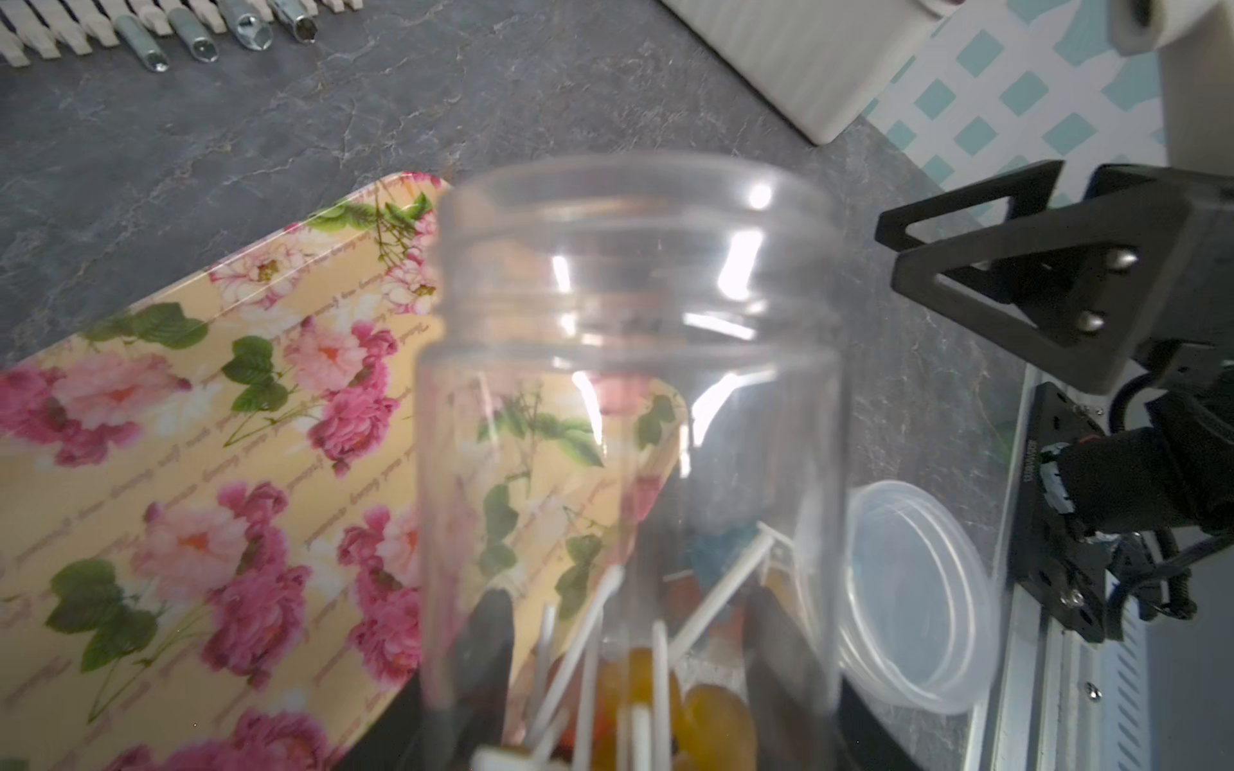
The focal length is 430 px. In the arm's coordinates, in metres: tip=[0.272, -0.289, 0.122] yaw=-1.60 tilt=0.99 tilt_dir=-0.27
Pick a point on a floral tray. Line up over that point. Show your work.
Floral tray: at (166, 466)
Where the gripper would land: (540, 616)
Gap right in the image ≈ -0.146 m
Gap up in the image ≈ 0.048 m
Image right, in the arm's axes = (cos(yaw), sin(yaw)) = (cos(-1.60), sin(-1.60)) = (-0.029, -1.000)
Image up, in the arm's axes = (-sin(yaw), cos(yaw)) = (1.000, -0.029)
Move = gap right · image right + gap up · image up = -0.146 · (-0.029, -1.000) + 0.048 · (1.000, -0.029) = (0.052, 0.145) m
Goal = tip + move = (0.272, -0.289) + (0.052, 0.145) = (0.324, -0.144) m
Length of the move = √(0.052² + 0.145²) = 0.154 m
Already lined up (within 0.02 m)? 0.154 ≥ 0.02, so no
